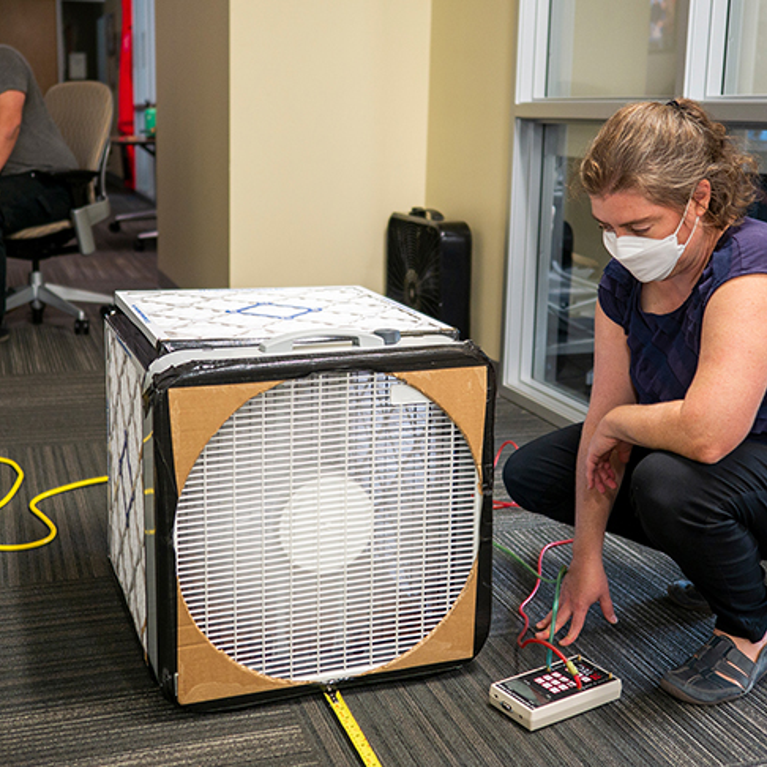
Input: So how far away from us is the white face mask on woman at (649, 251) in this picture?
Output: ~259 cm
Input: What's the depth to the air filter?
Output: ~259 cm
